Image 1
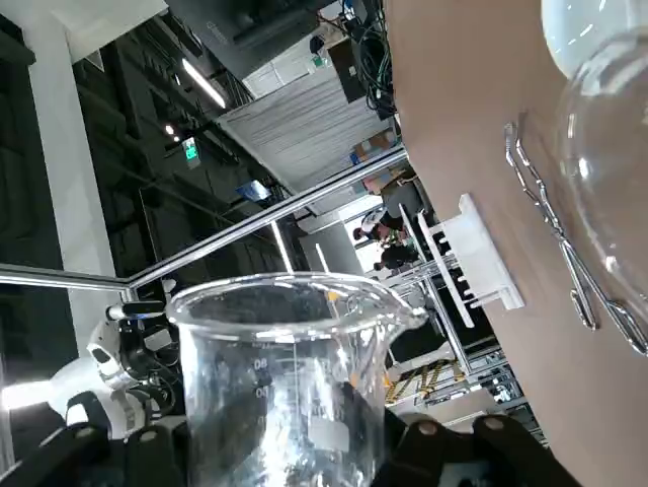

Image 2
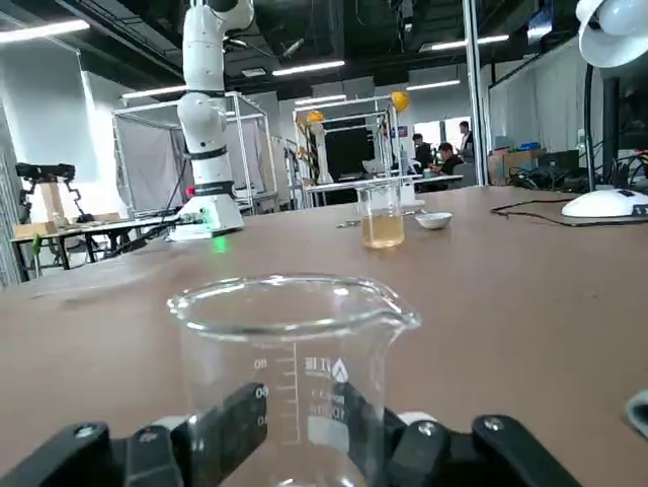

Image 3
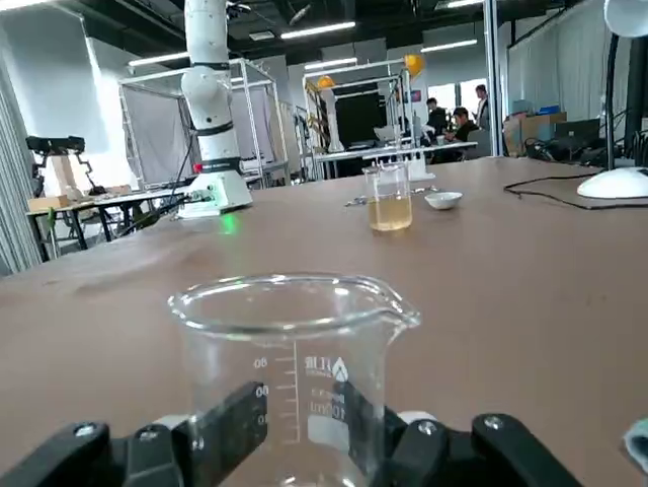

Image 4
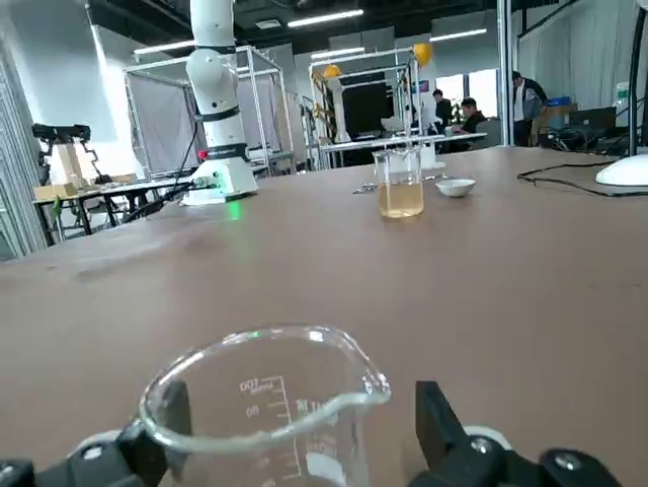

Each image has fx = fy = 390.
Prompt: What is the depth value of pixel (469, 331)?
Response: ~252 millimeters

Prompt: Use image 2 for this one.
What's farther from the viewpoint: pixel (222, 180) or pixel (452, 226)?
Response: pixel (222, 180)

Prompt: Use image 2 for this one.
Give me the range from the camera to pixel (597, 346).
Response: ~237 millimeters

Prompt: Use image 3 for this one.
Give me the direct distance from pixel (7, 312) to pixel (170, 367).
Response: ~331 millimeters

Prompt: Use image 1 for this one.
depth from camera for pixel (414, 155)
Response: ~1109 millimeters

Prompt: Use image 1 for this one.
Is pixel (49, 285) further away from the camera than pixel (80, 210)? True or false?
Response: false

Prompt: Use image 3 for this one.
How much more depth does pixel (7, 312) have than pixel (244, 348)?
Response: ~368 millimeters

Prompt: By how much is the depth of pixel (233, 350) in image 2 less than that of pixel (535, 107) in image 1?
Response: 219 millimeters

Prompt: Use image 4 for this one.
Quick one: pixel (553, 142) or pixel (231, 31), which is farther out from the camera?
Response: pixel (553, 142)

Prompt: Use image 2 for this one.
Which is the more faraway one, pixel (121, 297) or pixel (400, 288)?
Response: pixel (121, 297)

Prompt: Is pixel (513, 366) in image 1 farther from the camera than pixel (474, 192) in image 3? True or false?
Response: true

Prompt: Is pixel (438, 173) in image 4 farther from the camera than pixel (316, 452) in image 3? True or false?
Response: true

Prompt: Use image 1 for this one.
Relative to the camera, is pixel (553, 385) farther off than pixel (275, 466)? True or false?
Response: true

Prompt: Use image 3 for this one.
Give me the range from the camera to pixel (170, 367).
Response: ~293 millimeters

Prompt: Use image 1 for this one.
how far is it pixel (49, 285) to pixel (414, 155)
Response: ~1125 millimeters

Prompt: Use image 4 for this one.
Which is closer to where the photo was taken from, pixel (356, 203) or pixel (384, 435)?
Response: pixel (384, 435)

